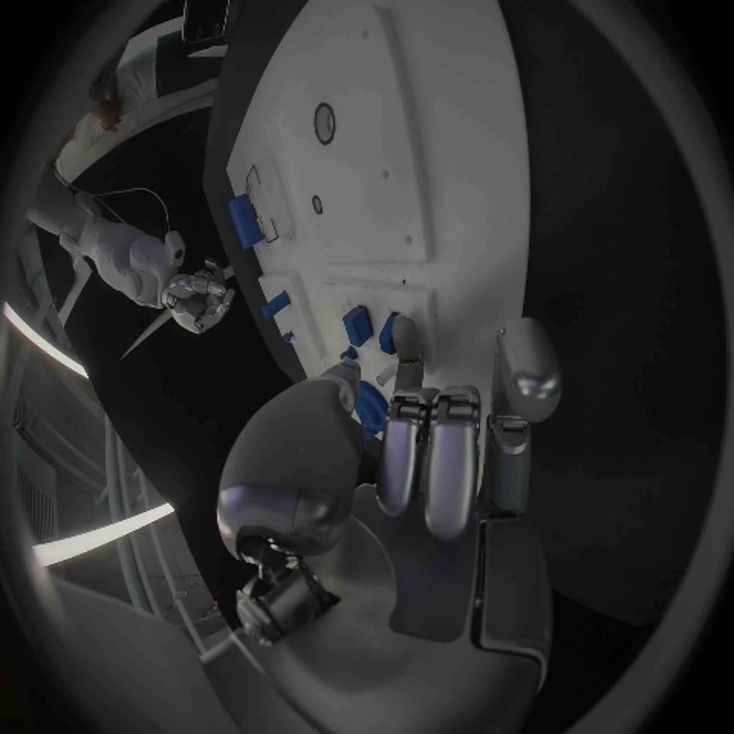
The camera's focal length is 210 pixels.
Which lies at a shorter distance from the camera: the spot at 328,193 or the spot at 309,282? the spot at 328,193
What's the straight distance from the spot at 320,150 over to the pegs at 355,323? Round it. about 4 in
